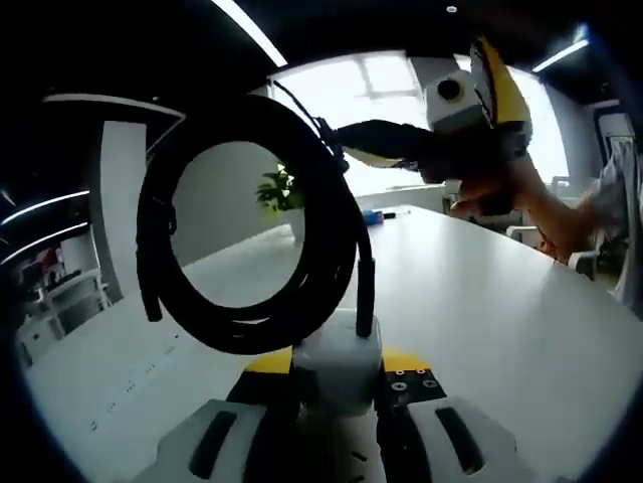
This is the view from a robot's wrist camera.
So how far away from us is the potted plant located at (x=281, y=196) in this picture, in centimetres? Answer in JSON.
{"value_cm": 79.4}

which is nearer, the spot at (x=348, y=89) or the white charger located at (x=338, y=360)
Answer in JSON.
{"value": "white charger located at (x=338, y=360)"}

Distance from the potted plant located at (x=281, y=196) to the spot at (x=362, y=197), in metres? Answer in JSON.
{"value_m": 1.541}

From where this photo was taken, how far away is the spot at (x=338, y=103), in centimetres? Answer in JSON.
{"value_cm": 189.7}

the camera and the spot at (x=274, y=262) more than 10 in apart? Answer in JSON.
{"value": true}

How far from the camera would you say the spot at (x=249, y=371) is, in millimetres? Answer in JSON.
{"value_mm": 85}

